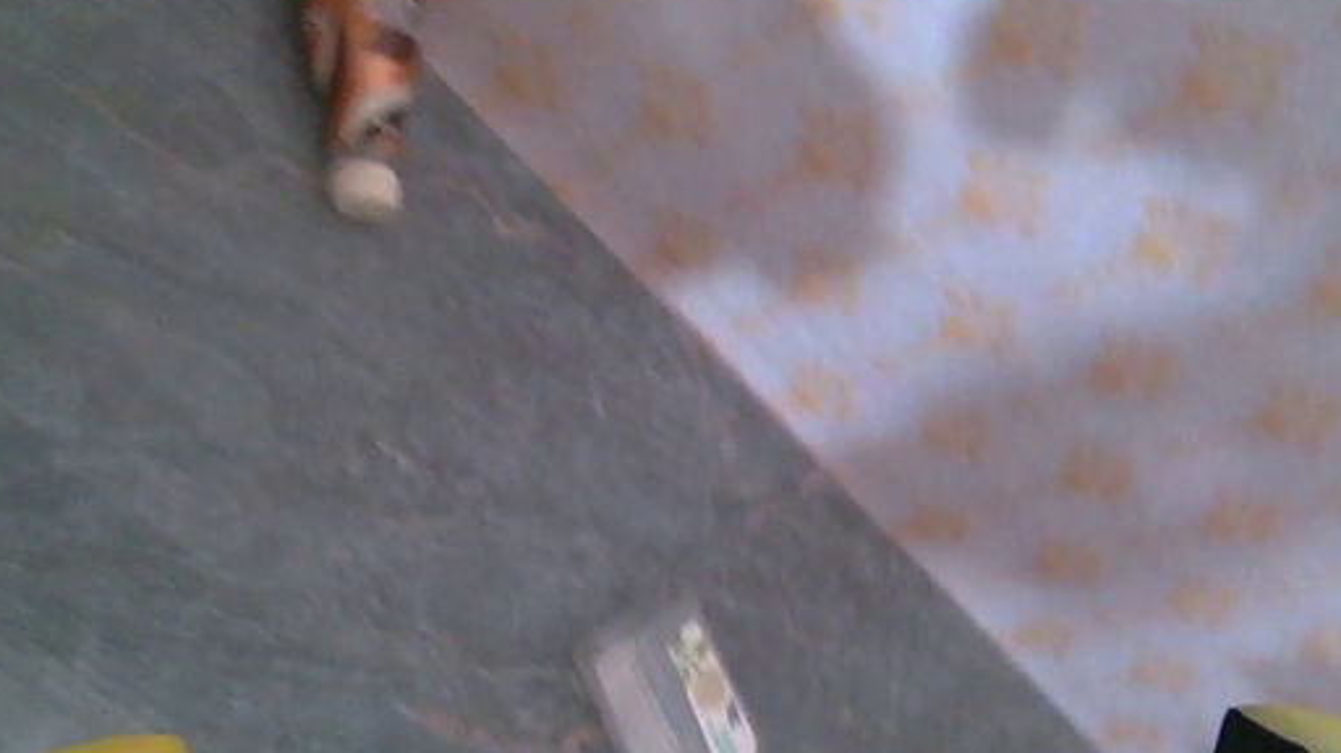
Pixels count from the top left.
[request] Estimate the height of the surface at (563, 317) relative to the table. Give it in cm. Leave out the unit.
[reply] 0.0
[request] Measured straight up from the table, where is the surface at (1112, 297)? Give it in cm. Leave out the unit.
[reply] 23.8
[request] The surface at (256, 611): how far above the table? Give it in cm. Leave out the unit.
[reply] 0.0
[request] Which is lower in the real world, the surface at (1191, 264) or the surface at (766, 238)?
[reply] surface at (766, 238)
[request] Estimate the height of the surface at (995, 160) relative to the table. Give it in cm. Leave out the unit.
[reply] 23.0
